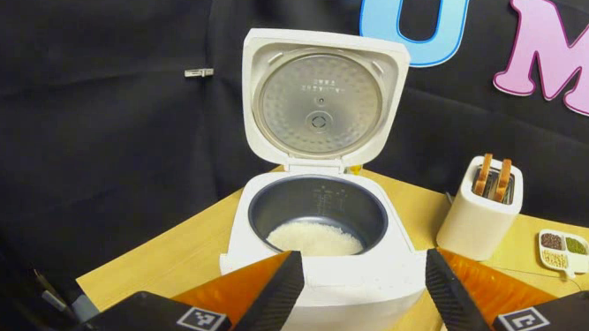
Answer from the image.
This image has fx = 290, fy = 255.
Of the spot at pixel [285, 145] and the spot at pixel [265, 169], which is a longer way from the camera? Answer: Between the spot at pixel [285, 145] and the spot at pixel [265, 169], the greater distance from the camera belongs to the spot at pixel [265, 169].
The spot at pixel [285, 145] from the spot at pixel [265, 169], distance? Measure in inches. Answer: The vector from the spot at pixel [285, 145] to the spot at pixel [265, 169] has a length of 22.3 inches.
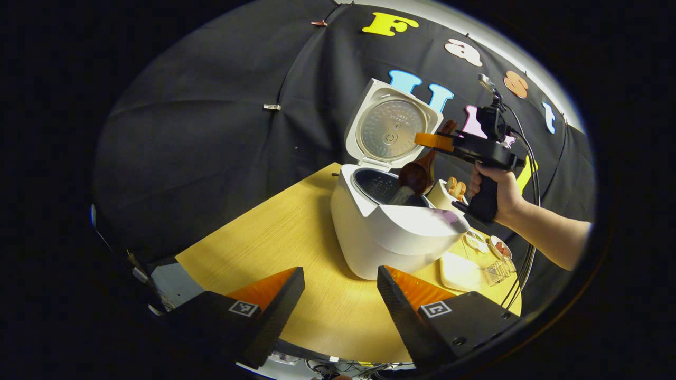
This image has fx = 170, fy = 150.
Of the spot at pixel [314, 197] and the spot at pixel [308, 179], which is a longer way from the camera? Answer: Between the spot at pixel [314, 197] and the spot at pixel [308, 179], the greater distance from the camera belongs to the spot at pixel [308, 179].
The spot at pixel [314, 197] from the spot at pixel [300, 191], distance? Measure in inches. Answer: The vector from the spot at pixel [314, 197] to the spot at pixel [300, 191] has a length of 2.0 inches.
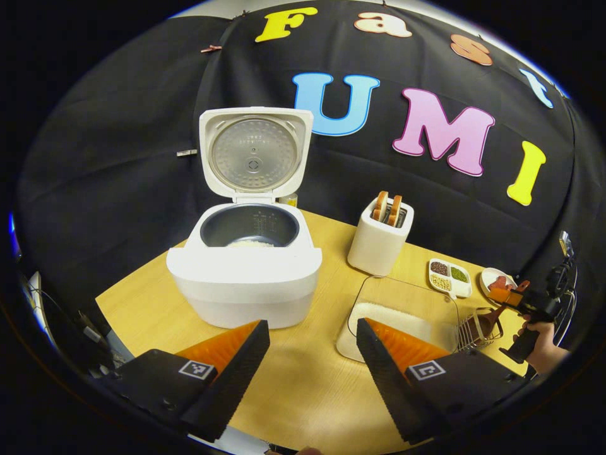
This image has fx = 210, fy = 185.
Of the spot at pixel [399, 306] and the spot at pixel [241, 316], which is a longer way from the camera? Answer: Between the spot at pixel [399, 306] and the spot at pixel [241, 316], the greater distance from the camera belongs to the spot at pixel [399, 306].
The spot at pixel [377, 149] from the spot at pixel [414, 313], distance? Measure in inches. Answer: The vector from the spot at pixel [377, 149] to the spot at pixel [414, 313] has a length of 22.8 inches.
